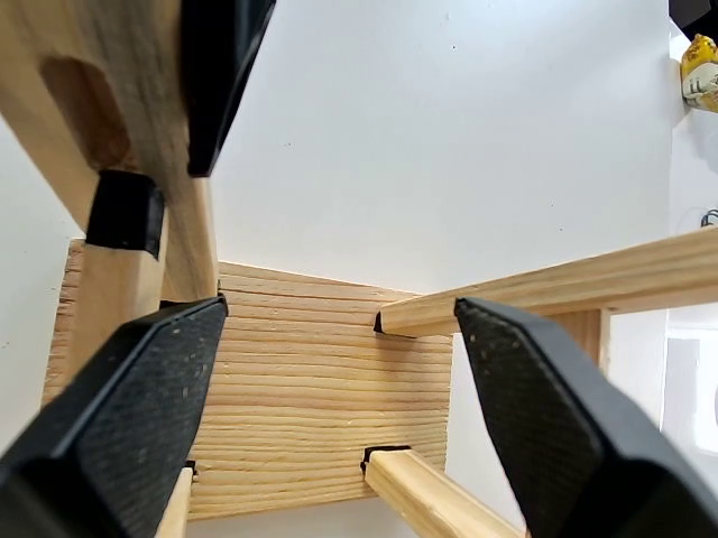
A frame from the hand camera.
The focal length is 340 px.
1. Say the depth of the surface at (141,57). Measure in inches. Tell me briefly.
It's 2.1 inches away.
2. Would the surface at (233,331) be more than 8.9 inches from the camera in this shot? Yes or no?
no
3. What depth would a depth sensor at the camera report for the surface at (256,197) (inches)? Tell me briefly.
8.1 inches.
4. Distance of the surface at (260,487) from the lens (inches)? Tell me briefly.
7.0 inches or so.
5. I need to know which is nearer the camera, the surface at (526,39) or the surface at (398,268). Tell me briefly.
That's the surface at (398,268).
